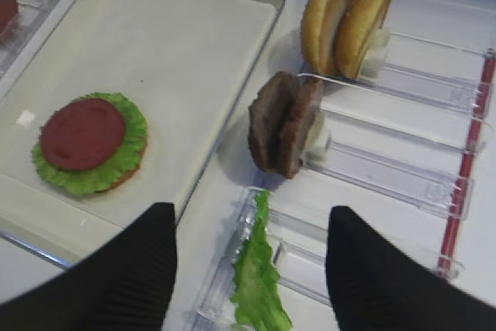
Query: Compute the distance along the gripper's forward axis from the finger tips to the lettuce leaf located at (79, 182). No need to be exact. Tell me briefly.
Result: Looks like 254 mm.
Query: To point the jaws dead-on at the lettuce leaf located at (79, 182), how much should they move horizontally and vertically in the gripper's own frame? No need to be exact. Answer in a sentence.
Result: Move the gripper 170 mm left and 118 mm down.
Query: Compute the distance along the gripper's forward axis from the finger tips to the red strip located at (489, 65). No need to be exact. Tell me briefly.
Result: Looks like 316 mm.
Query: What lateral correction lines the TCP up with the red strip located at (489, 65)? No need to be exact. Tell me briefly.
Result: About 238 mm right, I think.
